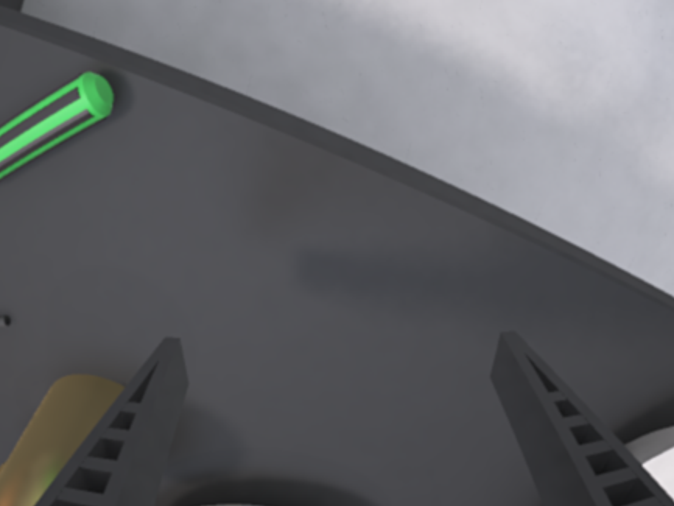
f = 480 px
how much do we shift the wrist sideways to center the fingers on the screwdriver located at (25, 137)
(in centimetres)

10.9 to the left

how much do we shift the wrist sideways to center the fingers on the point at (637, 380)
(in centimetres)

17.2 to the right

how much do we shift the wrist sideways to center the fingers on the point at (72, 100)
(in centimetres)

8.7 to the left

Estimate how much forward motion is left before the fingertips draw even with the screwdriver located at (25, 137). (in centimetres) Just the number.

4.6

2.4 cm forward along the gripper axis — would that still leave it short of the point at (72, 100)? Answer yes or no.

Yes.

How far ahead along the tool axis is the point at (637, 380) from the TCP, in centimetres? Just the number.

6.4

